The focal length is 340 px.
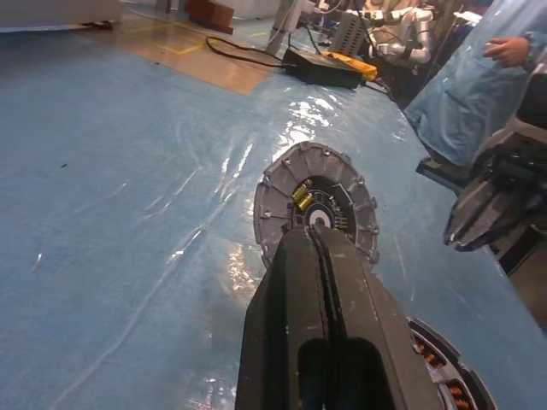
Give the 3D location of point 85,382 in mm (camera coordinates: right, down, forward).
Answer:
(-83, 76, 146)

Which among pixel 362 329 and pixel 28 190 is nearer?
pixel 362 329

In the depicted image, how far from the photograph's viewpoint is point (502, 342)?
0.27 metres

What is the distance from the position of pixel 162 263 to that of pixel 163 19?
30.17 inches

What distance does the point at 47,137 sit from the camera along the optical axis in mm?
275

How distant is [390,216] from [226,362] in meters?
0.25

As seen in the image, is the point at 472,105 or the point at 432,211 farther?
the point at 472,105

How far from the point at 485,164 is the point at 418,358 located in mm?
207

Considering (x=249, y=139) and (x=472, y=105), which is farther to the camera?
(x=472, y=105)

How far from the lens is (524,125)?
21.7 cm

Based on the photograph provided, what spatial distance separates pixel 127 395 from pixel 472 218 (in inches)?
7.78

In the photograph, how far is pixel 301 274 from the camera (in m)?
0.07

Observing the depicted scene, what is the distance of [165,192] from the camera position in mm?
268

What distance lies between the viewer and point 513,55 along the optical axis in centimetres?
95.2

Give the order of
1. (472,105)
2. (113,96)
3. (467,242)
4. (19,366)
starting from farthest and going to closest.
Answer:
(472,105), (113,96), (467,242), (19,366)

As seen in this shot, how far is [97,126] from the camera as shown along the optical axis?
1.027 ft

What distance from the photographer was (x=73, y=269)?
18.7cm

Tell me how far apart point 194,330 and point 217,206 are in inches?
4.57

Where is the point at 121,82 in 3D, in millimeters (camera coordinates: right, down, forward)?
(-189, -156, 410)

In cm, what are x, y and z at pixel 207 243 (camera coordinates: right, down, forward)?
(-4.8, 2.4, 23.8)

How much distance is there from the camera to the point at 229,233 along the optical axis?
25.4cm

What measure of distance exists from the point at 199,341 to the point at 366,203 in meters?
0.12

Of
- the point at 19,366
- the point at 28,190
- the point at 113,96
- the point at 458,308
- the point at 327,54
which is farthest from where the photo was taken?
the point at 327,54
